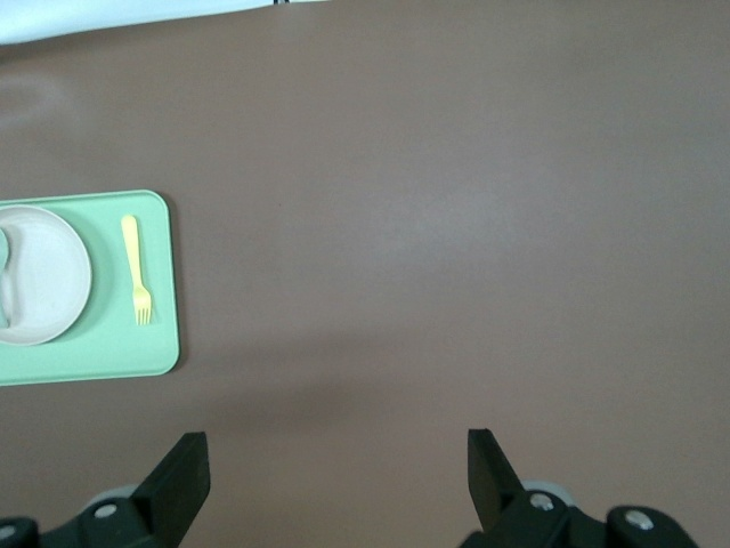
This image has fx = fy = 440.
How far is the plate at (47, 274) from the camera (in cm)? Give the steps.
Actual size ≈ 18.9 cm
Edges: (45, 210), (45, 341)
Apparent size = 341 - 210 = 131 px
Depth = focal length · actual size / apparent size = 440 · 18.9 / 131 = 63.5 cm
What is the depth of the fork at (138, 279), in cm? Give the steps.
Actual size ≈ 15.9 cm
Edges: (129, 214), (145, 324)
Apparent size = √((145 - 129)² + (324 - 214)²) = 111 px
Depth = focal length · actual size / apparent size = 440 · 15.9 / 111 = 63.0 cm
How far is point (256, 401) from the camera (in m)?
0.64
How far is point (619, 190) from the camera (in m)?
0.62
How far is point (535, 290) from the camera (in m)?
0.62
